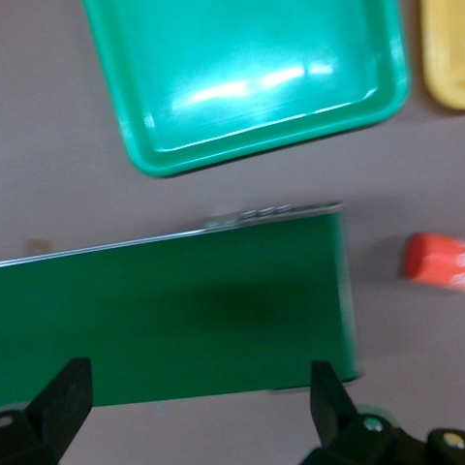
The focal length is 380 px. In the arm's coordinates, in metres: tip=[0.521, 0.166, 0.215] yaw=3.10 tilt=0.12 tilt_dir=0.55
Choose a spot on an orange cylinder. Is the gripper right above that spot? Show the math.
Orange cylinder: at (441, 261)
Where the gripper would land: (231, 273)
Error right in the image ≈ 0.183 m
Error up in the image ≈ 0.004 m
Image right, in the arm's axes = (cos(yaw), sin(yaw)) = (cos(3.10), sin(3.10)) = (-0.999, 0.042)
Image up, in the arm's axes = (-sin(yaw), cos(yaw)) = (-0.042, -0.999)
Move = error right × image right + error up × image up = 0.183 × (-0.999, 0.042) + 0.004 × (-0.042, -0.999) = (-0.183, 0.004) m
Target = tip + move = (0.521, 0.166) + (-0.183, 0.004) = (0.338, 0.170) m
Distance to move = √((-0.183)² + 0.004²) = 0.183 m
Lined up (within 0.02 m)? 0.183 ≥ 0.02, so no
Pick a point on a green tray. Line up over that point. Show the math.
Green tray: at (214, 81)
Where the gripper would land: (231, 273)
Error right in the image ≈ -0.019 m
Error up in the image ≈ 0.165 m
Image right, in the arm's axes = (cos(yaw), sin(yaw)) = (cos(3.10), sin(3.10)) = (-0.999, 0.042)
Image up, in the arm's axes = (-sin(yaw), cos(yaw)) = (-0.042, -0.999)
Move = error right × image right + error up × image up = -0.019 × (-0.999, 0.042) + 0.165 × (-0.042, -0.999) = (0.012, -0.166) m
Target = tip + move = (0.521, 0.166) + (0.012, -0.166) = (0.533, 0.000) m
Distance to move = √(0.012² + (-0.166)²) = 0.166 m
Lined up before moving (within 0.02 m)? 0.166 ≥ 0.02, so no
